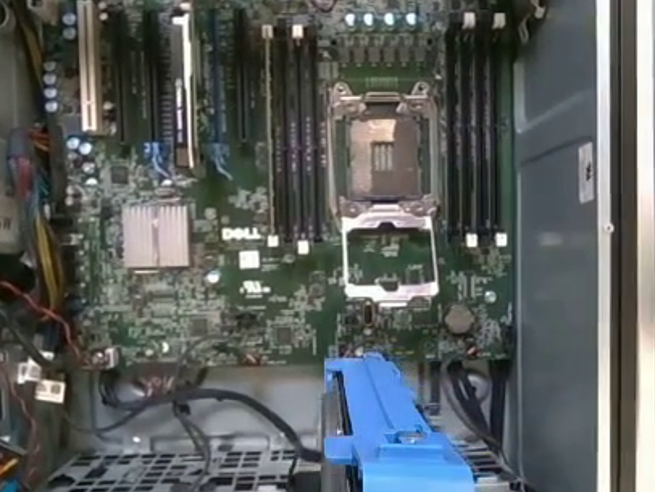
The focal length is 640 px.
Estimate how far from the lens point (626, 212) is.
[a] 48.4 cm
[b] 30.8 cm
[b] 30.8 cm
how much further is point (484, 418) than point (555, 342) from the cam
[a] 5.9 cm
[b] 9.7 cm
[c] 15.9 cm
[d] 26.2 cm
[b] 9.7 cm
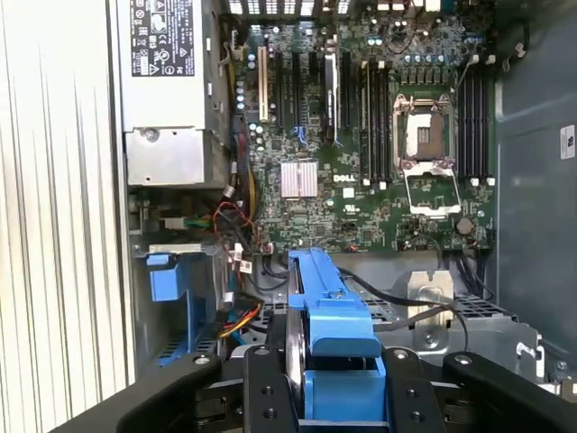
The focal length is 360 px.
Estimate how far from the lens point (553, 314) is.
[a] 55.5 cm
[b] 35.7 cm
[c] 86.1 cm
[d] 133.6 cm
[b] 35.7 cm
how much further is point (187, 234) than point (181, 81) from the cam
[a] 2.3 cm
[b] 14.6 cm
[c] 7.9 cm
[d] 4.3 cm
[c] 7.9 cm
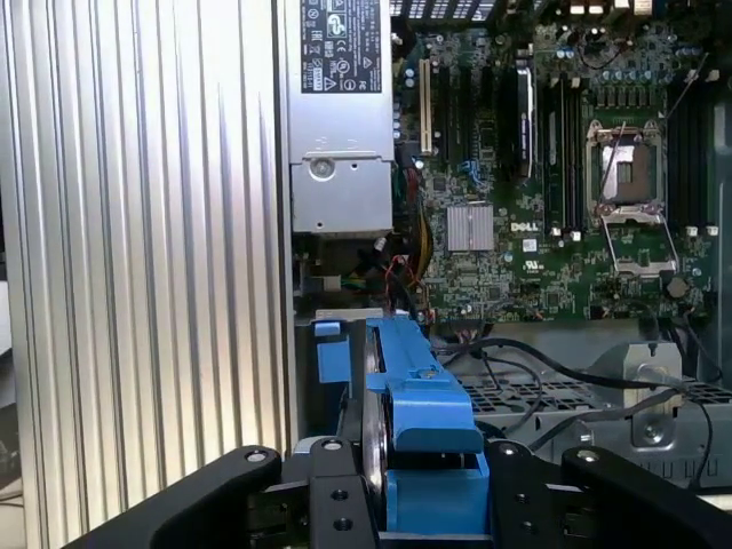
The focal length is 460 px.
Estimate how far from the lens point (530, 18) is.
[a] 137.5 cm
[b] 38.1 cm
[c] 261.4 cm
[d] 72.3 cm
[b] 38.1 cm
